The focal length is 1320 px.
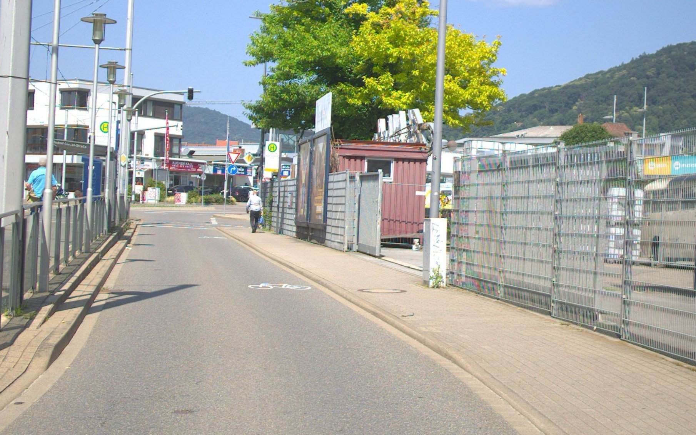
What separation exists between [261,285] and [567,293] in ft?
21.7

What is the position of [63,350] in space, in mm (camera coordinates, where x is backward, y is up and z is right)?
(-11329, -1139, -2450)

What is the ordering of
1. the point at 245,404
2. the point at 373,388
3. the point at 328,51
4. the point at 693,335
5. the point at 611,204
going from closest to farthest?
the point at 245,404
the point at 373,388
the point at 693,335
the point at 611,204
the point at 328,51

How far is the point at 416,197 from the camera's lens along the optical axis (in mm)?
40784

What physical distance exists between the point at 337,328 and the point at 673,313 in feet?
13.3

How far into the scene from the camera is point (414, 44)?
169ft

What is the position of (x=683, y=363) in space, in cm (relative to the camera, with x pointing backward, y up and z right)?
(-1180, -130, 299)

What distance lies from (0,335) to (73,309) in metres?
3.36

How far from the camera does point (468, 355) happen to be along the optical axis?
481 inches

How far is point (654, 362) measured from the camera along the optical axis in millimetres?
11887

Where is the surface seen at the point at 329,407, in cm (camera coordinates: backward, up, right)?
(-941, -135, -13)

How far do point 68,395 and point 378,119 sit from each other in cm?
4428

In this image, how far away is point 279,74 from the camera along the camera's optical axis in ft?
187

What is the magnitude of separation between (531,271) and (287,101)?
118ft

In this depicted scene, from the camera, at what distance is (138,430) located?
27.4 feet

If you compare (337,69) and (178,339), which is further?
(337,69)

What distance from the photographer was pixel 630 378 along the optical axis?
10890 millimetres

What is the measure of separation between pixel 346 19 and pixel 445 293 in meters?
35.7

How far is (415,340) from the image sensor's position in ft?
45.4

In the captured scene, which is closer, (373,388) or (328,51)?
(373,388)

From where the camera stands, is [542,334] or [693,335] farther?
[542,334]

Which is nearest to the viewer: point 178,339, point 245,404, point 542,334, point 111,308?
point 245,404

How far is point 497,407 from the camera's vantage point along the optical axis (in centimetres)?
962
